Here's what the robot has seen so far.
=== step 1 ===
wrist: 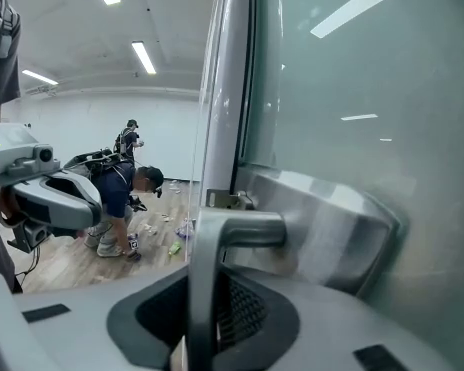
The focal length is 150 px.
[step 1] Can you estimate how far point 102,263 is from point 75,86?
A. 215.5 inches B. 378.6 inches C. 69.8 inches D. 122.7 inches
A
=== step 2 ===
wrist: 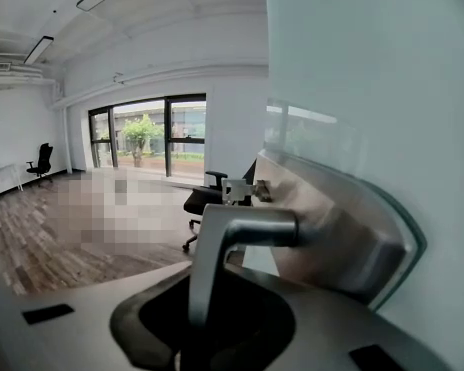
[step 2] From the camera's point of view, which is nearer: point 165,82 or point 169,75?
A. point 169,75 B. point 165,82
A
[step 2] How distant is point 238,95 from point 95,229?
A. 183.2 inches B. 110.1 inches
B
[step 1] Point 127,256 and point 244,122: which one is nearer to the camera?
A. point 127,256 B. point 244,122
B
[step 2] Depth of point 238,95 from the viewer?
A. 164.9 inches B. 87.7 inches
B
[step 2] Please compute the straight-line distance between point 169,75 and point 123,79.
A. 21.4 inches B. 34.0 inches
B
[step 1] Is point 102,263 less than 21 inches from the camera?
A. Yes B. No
B
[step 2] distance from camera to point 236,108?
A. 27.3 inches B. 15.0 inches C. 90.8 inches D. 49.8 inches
C
